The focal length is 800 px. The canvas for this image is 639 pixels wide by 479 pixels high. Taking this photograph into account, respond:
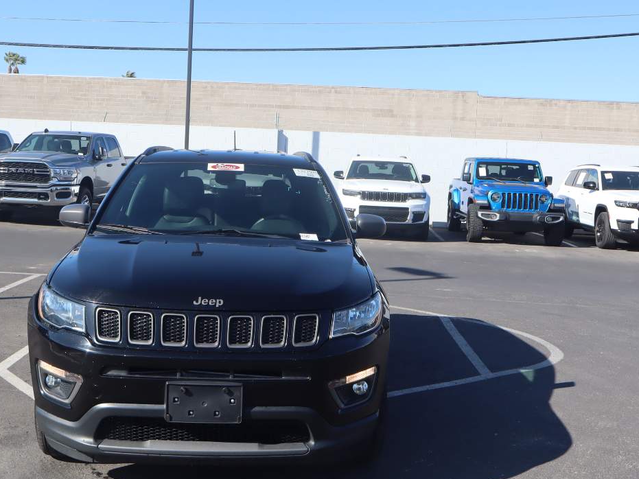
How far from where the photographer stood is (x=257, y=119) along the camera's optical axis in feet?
143

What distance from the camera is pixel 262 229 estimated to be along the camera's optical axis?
4.97m

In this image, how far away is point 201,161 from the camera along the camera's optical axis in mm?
5590

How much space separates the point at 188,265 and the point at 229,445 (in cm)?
97

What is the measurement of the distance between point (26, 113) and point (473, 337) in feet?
134

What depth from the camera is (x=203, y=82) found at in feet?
141

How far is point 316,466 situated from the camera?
404cm

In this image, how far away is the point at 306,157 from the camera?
606 cm

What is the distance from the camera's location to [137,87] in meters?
43.3

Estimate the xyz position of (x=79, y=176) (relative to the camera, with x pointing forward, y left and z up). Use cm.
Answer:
(1734, 520, 138)

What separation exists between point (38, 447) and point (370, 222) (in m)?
2.64

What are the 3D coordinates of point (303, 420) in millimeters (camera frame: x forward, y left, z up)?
(3585, 71, -806)

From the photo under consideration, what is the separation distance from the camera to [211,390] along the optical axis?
349cm

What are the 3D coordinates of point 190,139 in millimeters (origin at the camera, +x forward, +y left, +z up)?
(26372, 4244, 3284)

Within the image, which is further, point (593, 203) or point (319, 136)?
point (319, 136)

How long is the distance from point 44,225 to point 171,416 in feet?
49.7

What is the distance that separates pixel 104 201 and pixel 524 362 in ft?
12.1

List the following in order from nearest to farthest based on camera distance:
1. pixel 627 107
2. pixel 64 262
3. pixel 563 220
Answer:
pixel 64 262 < pixel 563 220 < pixel 627 107

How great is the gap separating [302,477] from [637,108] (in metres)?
43.9

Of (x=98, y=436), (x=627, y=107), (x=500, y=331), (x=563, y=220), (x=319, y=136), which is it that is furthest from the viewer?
(x=627, y=107)

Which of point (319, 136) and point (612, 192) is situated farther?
point (319, 136)

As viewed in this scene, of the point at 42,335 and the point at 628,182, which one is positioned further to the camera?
the point at 628,182

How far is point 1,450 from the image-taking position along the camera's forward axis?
432 cm
